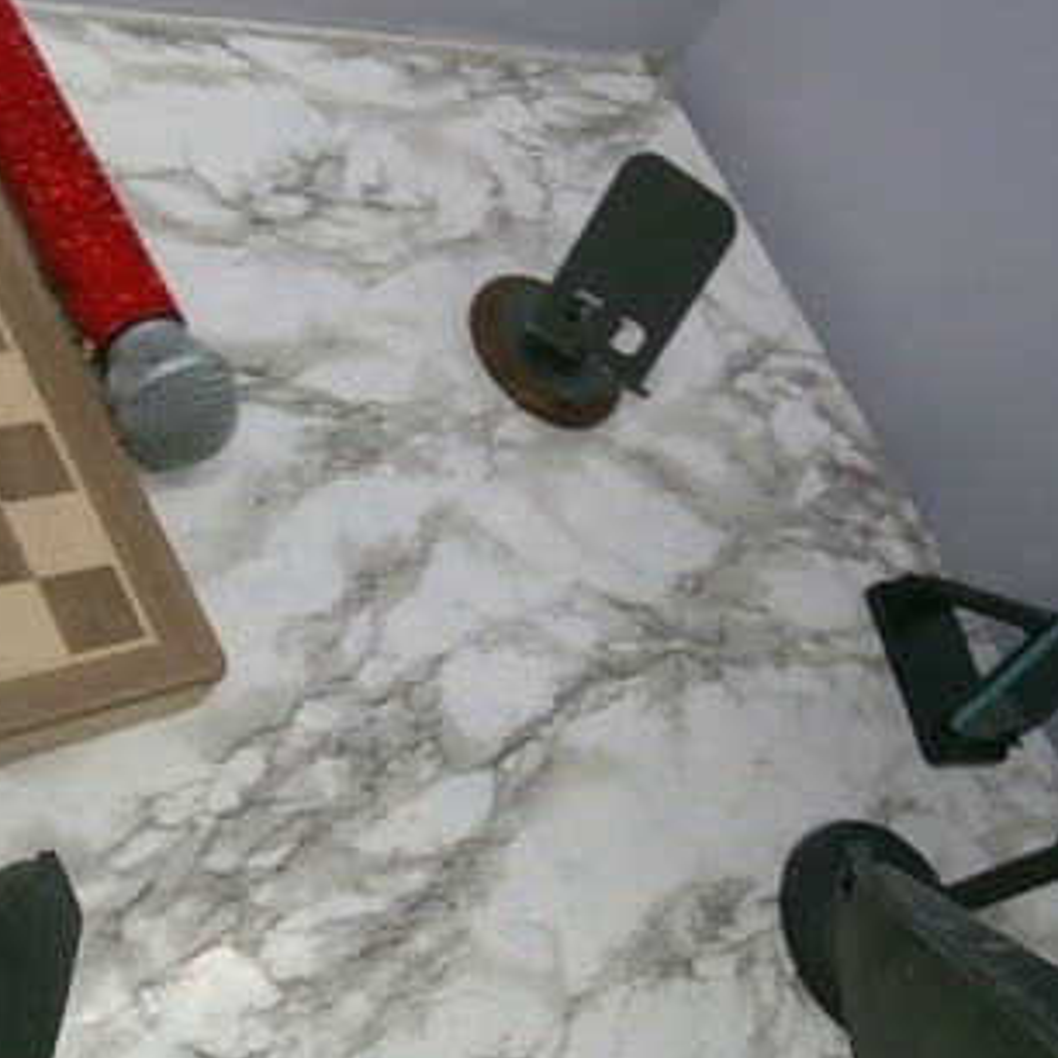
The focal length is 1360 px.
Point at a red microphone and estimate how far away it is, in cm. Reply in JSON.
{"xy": [171, 388], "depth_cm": 51.1}
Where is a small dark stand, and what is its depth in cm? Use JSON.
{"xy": [572, 344], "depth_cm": 65.7}
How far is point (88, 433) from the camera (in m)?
0.505
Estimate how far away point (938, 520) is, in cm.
88.4
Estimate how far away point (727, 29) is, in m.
0.901
